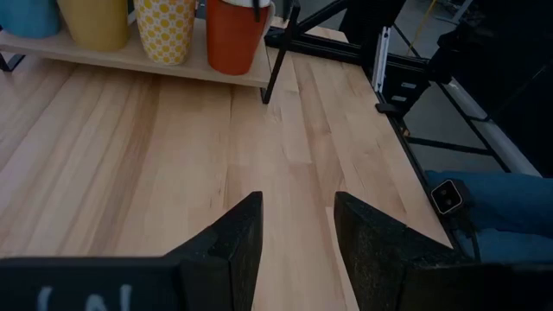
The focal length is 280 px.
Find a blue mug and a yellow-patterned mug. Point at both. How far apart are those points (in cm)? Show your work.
Blue mug: at (29, 16), depth ≈ 38.9 cm
Yellow-patterned mug: at (164, 15), depth ≈ 38.3 cm
Gap in the image plane ≈ 19.1 cm
Depth gap = 38.9 - 38.3 = 0.6 cm
Total distance = sqrt(gap in the image plane^2 + depth gap^2) = sqrt(19.1^2 + 0.6^2) = 19.1 cm
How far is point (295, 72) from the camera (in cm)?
62.2
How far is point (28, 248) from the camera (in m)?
0.273
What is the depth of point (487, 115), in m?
2.518
